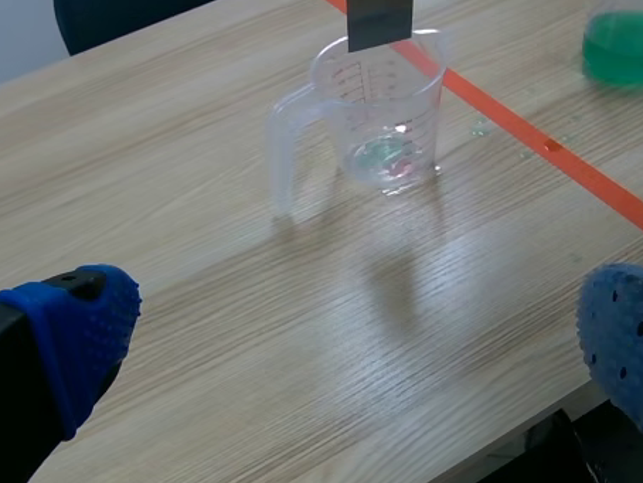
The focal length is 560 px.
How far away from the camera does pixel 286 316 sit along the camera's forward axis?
0.355m

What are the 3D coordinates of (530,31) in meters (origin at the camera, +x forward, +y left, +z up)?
(0.535, -0.197, 0.198)

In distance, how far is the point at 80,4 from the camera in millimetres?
641

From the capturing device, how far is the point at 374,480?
0.916 feet

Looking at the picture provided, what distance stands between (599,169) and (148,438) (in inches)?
13.90

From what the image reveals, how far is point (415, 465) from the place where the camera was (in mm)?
282

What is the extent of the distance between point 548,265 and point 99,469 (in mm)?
295

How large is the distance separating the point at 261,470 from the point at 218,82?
39.0 centimetres

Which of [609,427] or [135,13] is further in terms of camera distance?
[135,13]

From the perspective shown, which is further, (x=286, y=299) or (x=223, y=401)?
(x=286, y=299)

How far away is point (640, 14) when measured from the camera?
42.0 centimetres

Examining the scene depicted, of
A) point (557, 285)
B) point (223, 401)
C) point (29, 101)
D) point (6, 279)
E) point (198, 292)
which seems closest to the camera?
point (223, 401)

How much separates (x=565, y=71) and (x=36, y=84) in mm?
534

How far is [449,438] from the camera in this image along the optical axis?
0.289 metres

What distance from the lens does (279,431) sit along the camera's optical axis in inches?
11.96

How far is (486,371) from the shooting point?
1.020ft

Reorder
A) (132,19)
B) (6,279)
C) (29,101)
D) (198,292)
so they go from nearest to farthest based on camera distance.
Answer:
(198,292) < (6,279) < (29,101) < (132,19)

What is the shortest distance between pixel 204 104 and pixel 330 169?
0.541 feet

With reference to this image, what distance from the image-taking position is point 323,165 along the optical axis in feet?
1.469

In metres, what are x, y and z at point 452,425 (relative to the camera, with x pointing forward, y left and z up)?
(0.293, -0.070, -0.098)

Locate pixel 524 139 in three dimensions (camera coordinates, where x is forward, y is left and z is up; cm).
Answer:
(43.5, -15.7, 7.9)

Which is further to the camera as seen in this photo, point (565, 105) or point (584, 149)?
point (565, 105)

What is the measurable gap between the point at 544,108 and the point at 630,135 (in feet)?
0.224
